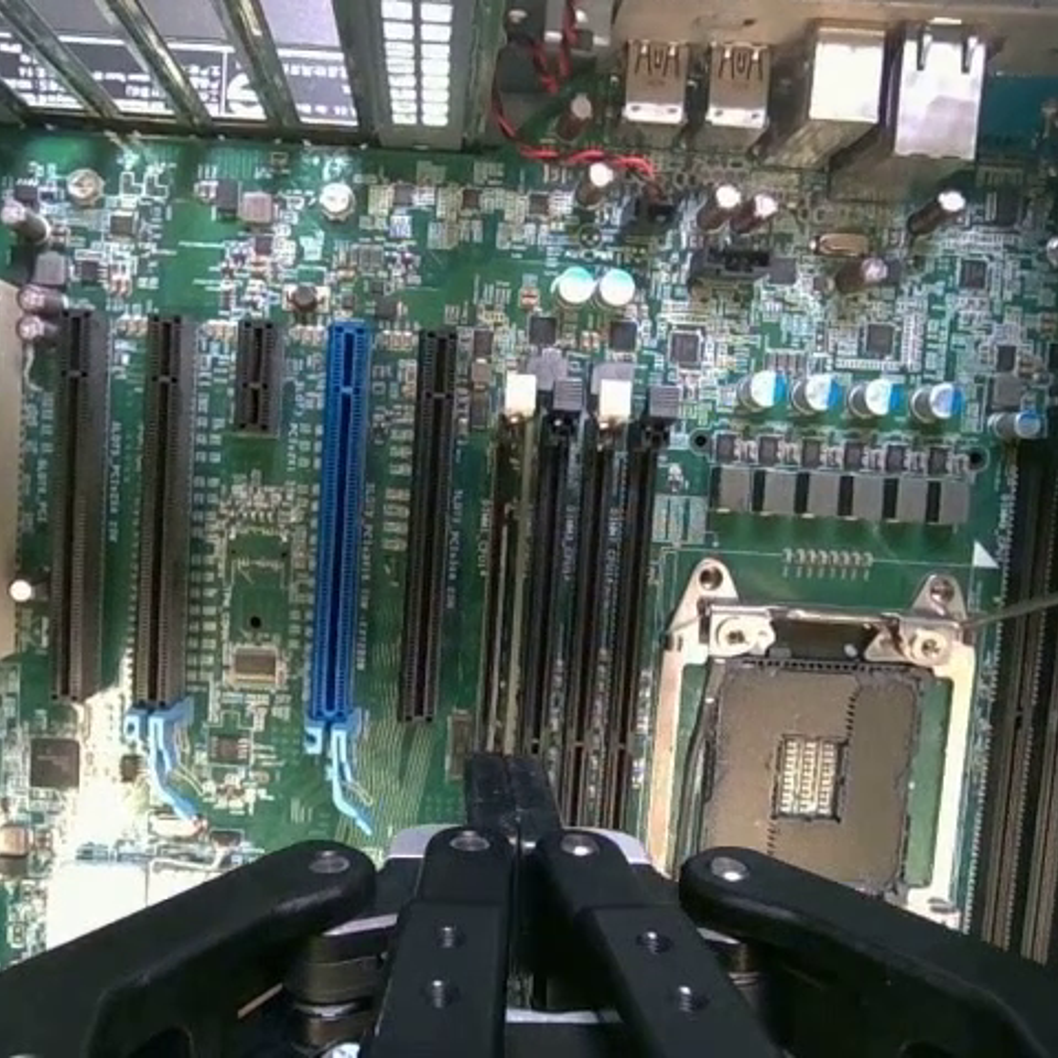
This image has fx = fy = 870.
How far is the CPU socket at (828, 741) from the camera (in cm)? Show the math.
Actual size ≈ 7.8 cm
Edge pixels: (652, 730), (969, 751)
Size in the image = √((969 − 652)² + (751 − 730)²) = 318 px
Depth = focal length × actual size ÷ size in the image = 870 × 7.8 ÷ 318 = 21.3 cm
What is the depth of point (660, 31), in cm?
17.4
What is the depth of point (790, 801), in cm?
20.8
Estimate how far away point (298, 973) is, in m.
0.097
